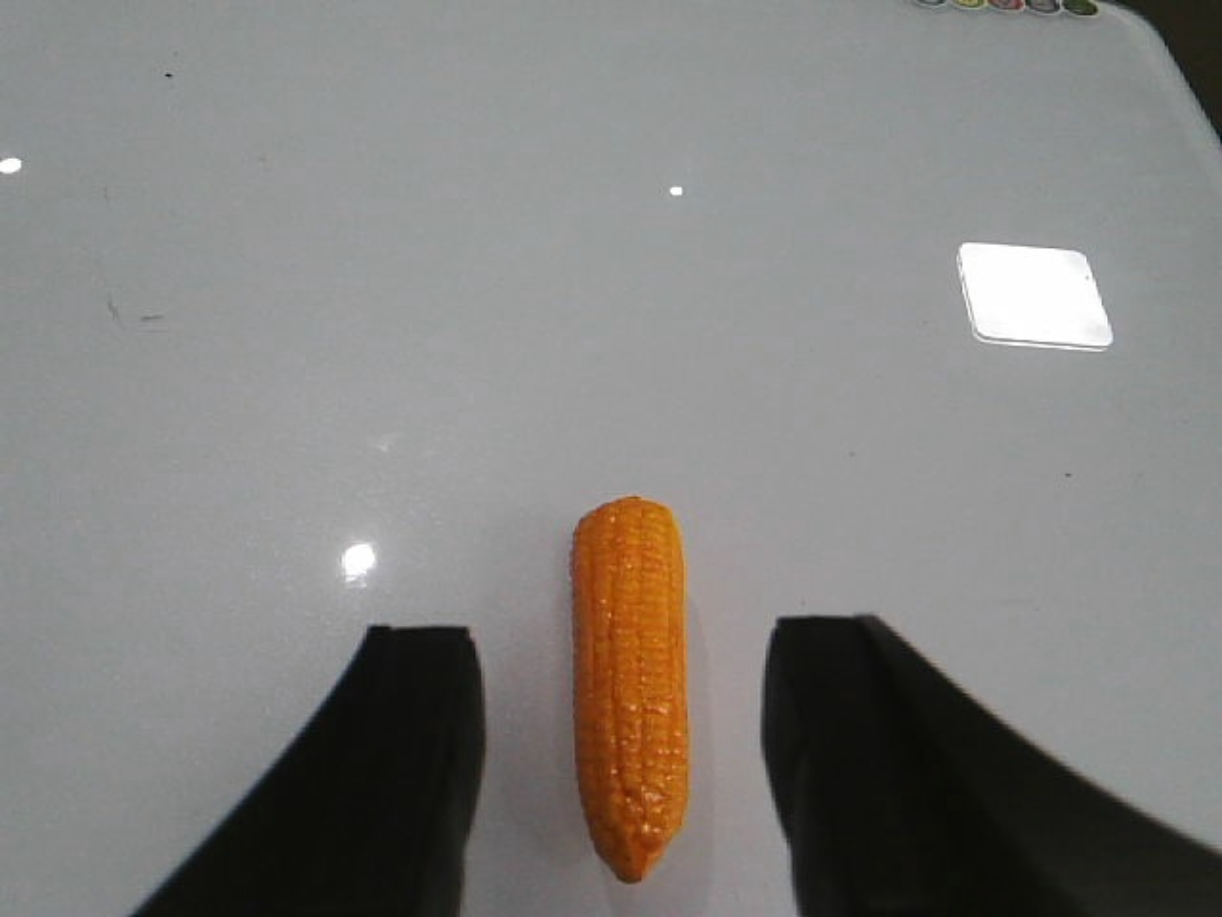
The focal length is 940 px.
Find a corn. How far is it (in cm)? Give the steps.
Position in the image: (631, 644)
Edge pixels: (626, 497), (634, 881)
Apparent size = sqrt((634 - 626)^2 + (881 - 497)^2) = 384 px
Actual size: about 13.5 cm
Distance from the camera = focal length * actual size / apparent size = 940 * 13.5 / 384 = 33.0 cm
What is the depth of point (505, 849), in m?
0.33
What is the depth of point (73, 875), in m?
0.31
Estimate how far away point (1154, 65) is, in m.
0.67
